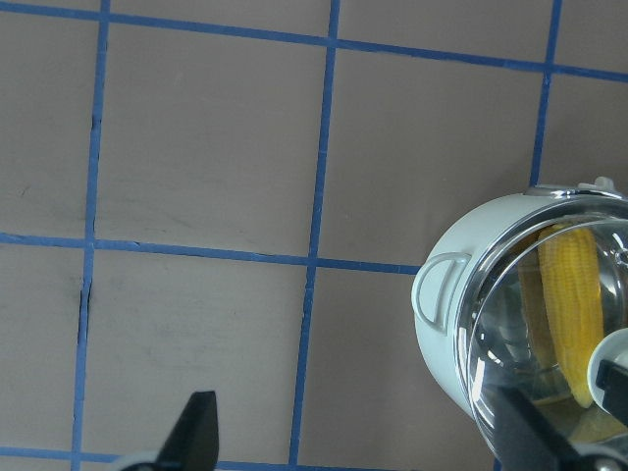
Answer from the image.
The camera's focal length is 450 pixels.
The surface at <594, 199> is 12.8 centimeters above the table.
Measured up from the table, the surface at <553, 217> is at 12.6 centimeters.
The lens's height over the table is 50.0 centimeters.
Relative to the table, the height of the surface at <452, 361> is 13.3 centimeters.
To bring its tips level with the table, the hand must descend 34.5 centimeters.
